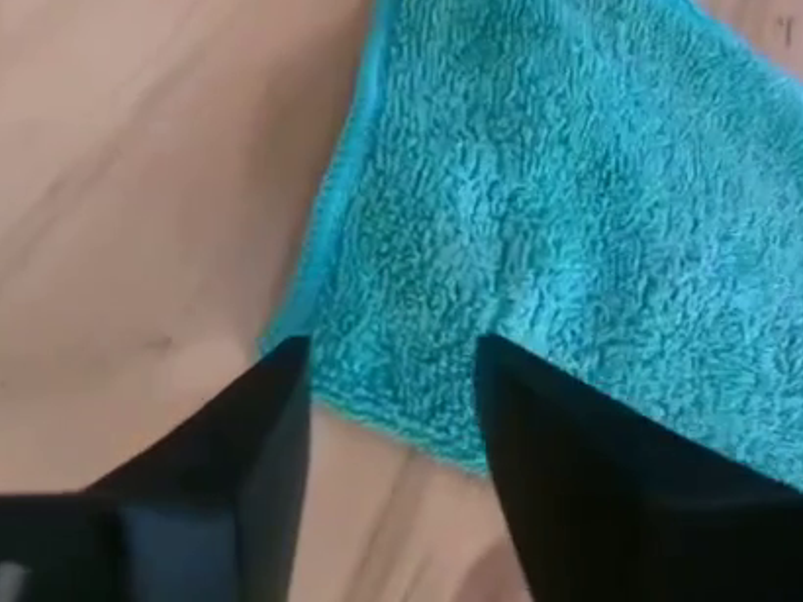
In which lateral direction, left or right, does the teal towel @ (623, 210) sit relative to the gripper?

right

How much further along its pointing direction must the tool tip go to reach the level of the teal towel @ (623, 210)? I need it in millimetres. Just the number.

57

